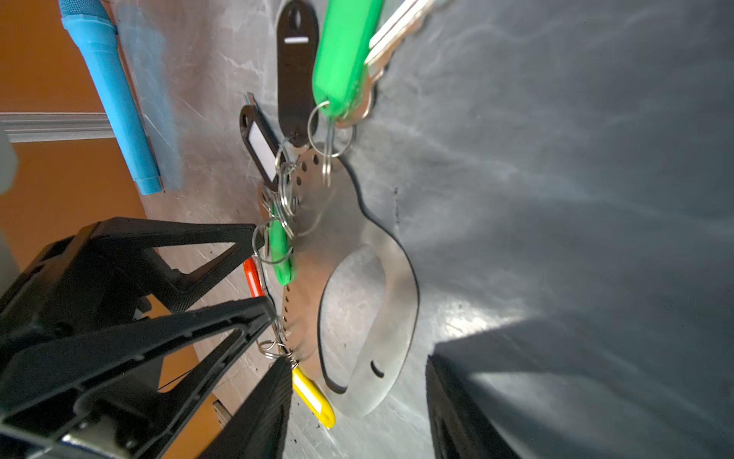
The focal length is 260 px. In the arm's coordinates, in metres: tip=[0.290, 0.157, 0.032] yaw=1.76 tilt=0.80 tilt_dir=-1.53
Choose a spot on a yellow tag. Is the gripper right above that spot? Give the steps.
Yellow tag: pixel (313, 396)
Going straight down, the gripper lands at: (391, 336)
Gap right in the picture ≈ -0.058 m
Gap up in the picture ≈ -0.086 m
Picture right, in the arm's axes = (cos(yaw), sin(yaw)) = (cos(1.76), sin(1.76)) = (-0.188, 0.982)
Picture up, in the arm's axes = (-sin(yaw), cos(yaw)) = (-0.982, -0.188)
Move = gap right * picture right + gap up * picture up = -0.058 * (-0.188, 0.982) + (-0.086) * (-0.982, -0.188) = (0.095, -0.041) m
New position = tip + move = (0.290, 0.157) + (0.095, -0.041) = (0.385, 0.116) m
Distance to move = sqrt(0.095^2 + (-0.041)^2) = 0.103 m
Lined up (within 0.02 m)? 0.103 >= 0.02, so no
